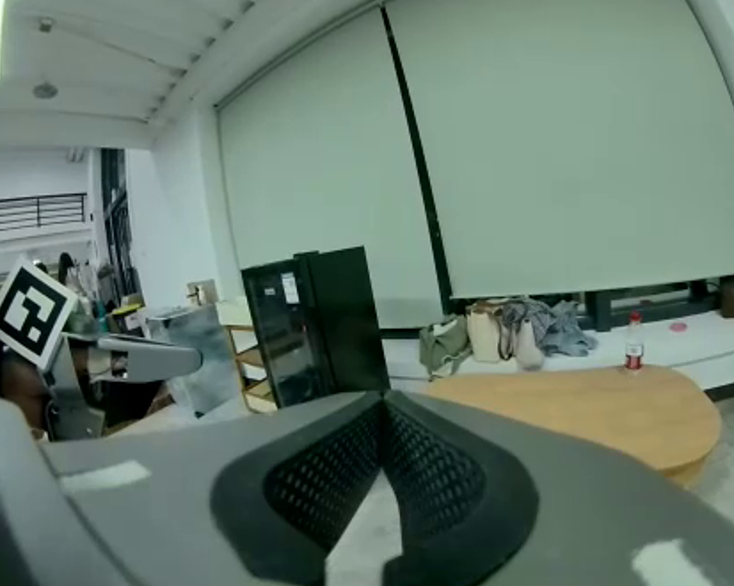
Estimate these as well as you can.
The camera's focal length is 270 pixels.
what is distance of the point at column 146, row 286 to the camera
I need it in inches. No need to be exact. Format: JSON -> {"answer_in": 123}
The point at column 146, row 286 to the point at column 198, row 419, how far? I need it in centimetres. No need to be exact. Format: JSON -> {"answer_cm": 240}
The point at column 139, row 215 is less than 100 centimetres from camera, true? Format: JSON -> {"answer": false}
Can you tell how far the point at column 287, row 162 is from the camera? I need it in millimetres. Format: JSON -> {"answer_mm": 1705}
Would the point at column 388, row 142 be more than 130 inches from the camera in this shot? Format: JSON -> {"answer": false}
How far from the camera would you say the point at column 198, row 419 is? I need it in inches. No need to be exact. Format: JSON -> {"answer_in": 70}
